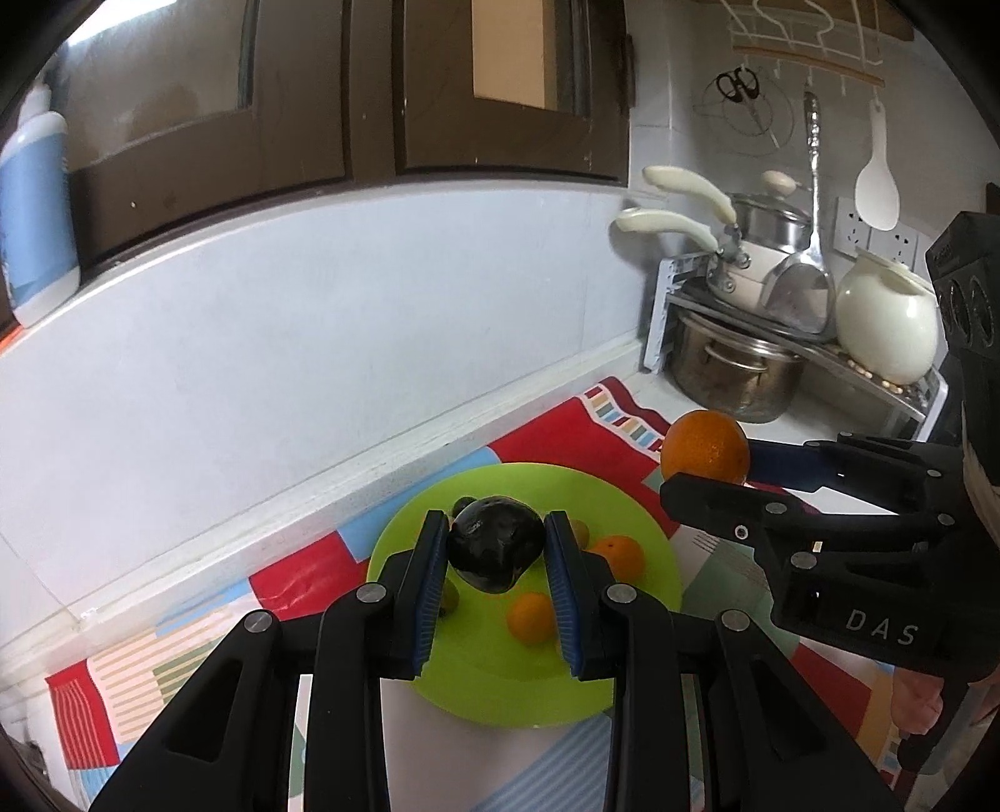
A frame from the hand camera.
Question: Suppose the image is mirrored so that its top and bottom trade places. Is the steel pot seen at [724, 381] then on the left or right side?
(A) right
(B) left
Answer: A

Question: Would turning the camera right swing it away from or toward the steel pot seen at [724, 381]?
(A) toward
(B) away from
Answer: A

